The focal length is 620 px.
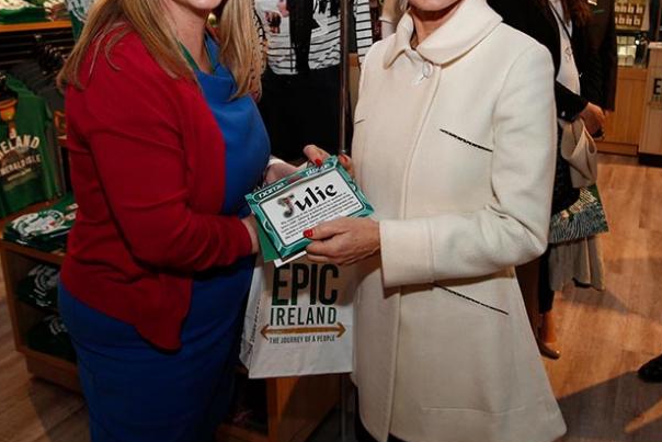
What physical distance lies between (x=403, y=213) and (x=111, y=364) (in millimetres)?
677

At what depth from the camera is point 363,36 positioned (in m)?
2.30

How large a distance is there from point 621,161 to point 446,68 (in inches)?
226

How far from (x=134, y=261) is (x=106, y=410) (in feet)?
1.09

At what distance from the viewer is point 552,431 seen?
131 centimetres

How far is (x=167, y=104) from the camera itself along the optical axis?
114 cm

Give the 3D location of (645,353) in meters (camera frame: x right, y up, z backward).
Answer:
(1.57, -0.65, -3.11)

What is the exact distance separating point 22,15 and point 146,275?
12.0ft

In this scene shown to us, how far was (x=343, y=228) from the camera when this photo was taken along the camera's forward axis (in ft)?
3.85

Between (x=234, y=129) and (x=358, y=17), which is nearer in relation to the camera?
(x=234, y=129)

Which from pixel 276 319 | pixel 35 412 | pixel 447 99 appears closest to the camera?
pixel 447 99

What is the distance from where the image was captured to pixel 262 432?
241 centimetres

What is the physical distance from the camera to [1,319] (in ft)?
11.9

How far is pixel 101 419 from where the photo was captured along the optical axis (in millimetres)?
1402

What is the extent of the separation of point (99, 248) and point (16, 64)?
351 centimetres

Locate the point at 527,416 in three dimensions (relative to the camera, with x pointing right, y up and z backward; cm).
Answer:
(39, -38, -127)

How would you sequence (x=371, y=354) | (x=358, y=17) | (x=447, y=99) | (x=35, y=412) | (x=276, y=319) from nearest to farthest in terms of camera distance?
(x=447, y=99) < (x=371, y=354) < (x=276, y=319) < (x=358, y=17) < (x=35, y=412)

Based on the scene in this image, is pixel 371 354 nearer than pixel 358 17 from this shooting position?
Yes

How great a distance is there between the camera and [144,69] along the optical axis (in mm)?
1128

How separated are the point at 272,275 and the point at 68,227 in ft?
4.39

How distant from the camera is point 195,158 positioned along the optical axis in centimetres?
122

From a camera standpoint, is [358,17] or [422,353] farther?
[358,17]

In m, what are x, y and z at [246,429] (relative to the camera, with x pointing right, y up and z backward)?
(-0.31, -0.76, -2.44)
